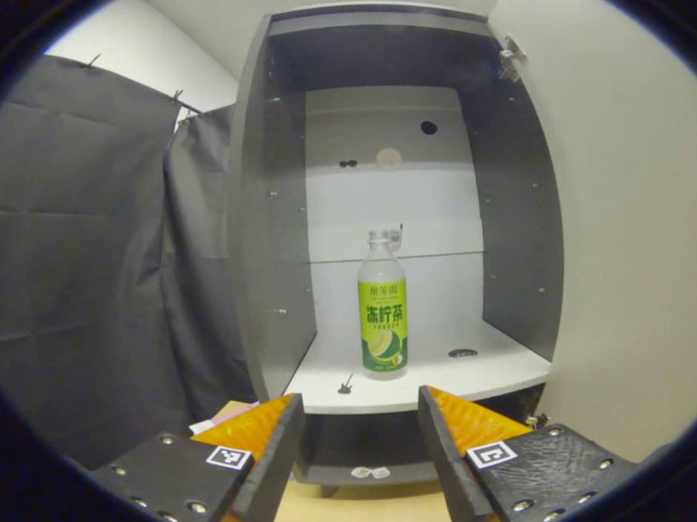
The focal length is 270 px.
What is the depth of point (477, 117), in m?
0.47
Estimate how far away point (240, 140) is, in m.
0.25
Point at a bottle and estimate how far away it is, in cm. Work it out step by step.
Location: (383, 282)
Opposite edges: (359, 305), (405, 303)
Size in pixels = sqrt((405 - 359)^2 + (305 - 303)^2) = 46 px
Real size ≈ 5.9 cm
Depth = focal length * real size / size in pixels = 270 * 5.9 / 46 = 34.6 cm
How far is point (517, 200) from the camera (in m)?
0.39
